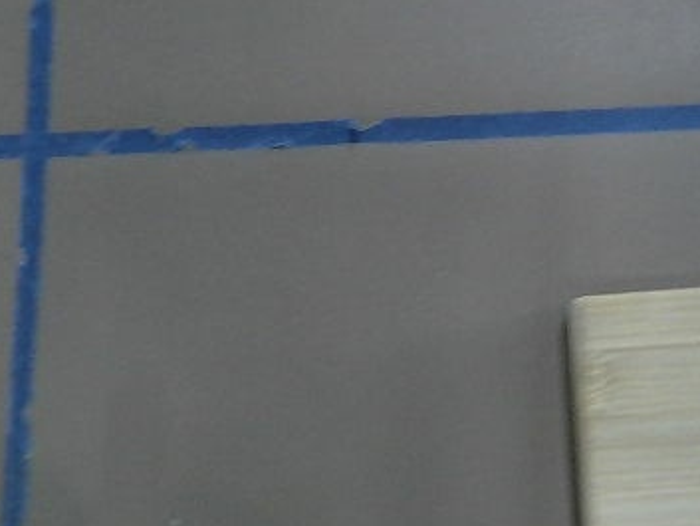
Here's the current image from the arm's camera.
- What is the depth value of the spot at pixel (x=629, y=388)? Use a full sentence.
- The distance from the camera to the spot at pixel (x=629, y=388) is 31.8 cm.
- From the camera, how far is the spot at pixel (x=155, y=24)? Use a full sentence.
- Along the camera's viewing axis, the spot at pixel (x=155, y=24) is 37.8 cm out.
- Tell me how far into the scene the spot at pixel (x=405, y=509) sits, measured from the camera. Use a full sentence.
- The distance between the lens and the spot at pixel (x=405, y=509) is 34.1 cm.
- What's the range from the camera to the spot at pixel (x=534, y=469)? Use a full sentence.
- The distance from the camera to the spot at pixel (x=534, y=469) is 33.5 cm.
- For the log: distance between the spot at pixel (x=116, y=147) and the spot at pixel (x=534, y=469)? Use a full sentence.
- The spot at pixel (x=534, y=469) lies at a distance from the spot at pixel (x=116, y=147) of about 20.6 cm.
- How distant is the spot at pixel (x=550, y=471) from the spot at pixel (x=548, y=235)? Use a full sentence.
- The distance separating the spot at pixel (x=548, y=235) and the spot at pixel (x=550, y=471) is roughly 8.8 cm.
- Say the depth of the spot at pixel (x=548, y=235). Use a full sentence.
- In camera coordinates, the spot at pixel (x=548, y=235) has a depth of 34.5 cm.
